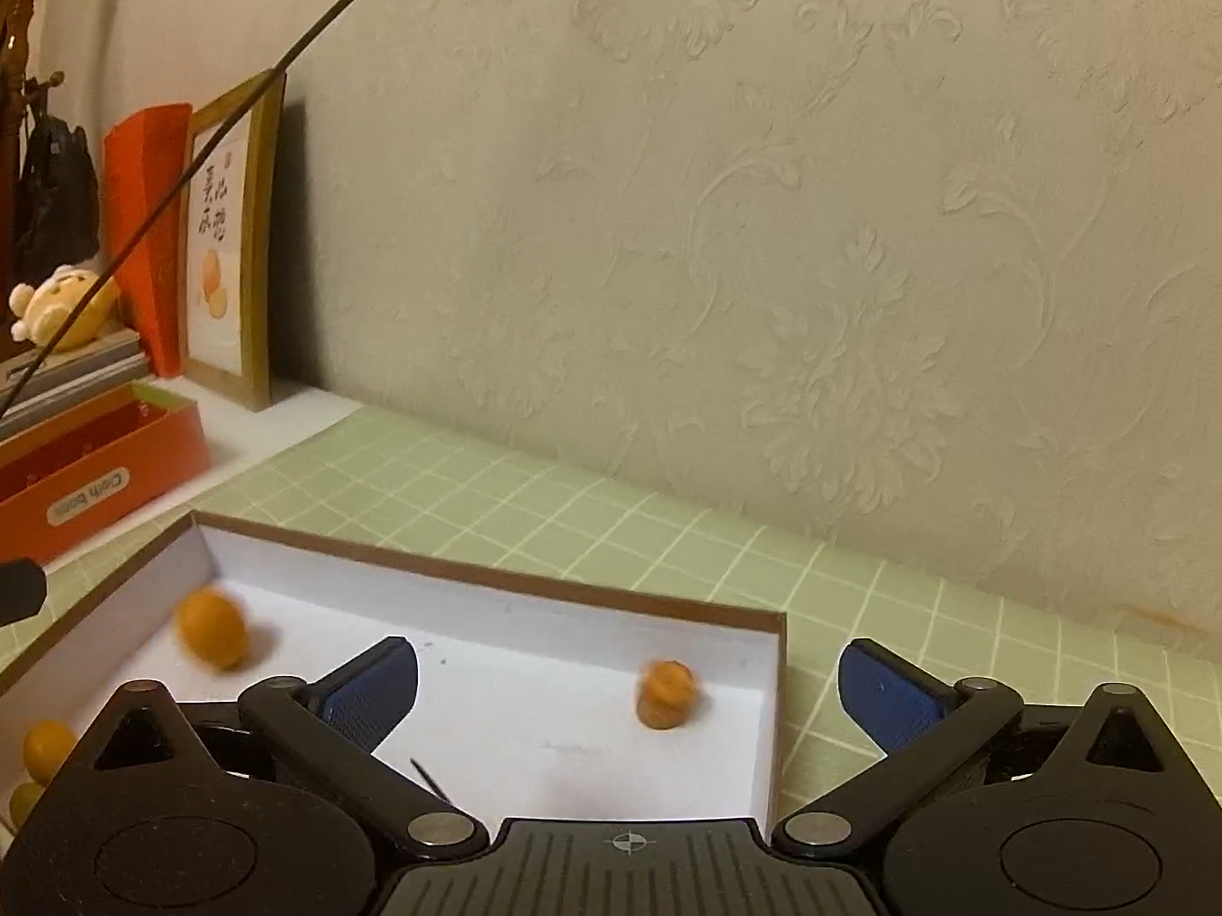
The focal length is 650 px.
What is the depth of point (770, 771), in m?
0.194
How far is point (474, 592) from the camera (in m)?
0.268
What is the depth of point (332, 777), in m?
0.064
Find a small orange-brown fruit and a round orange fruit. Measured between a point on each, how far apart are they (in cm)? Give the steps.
Small orange-brown fruit: pixel (666, 695), depth: about 24.0 cm
Round orange fruit: pixel (212, 628), depth: about 25.0 cm
Gap in the image plane: about 21.0 cm
Depth gap = 25.0 - 24.0 = 1.0 cm
Straight-line distance = sqrt(gap in the image plane^2 + depth gap^2) = sqrt(21.0^2 + 1.0^2) = 21.0 cm
